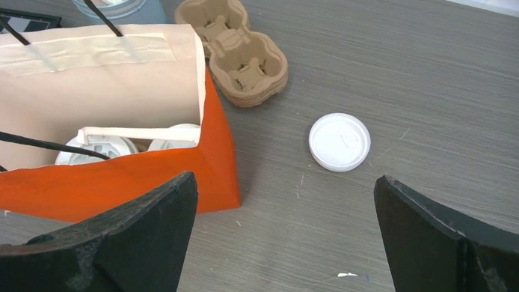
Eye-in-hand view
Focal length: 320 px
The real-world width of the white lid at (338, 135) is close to 9 cm.
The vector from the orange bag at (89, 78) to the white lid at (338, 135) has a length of 33 cm.
